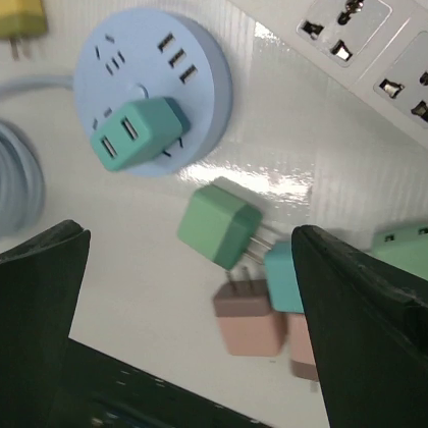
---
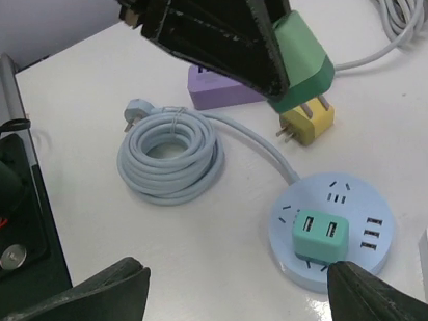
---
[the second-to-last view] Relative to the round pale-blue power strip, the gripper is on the right.
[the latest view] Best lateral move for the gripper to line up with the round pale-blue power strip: right.
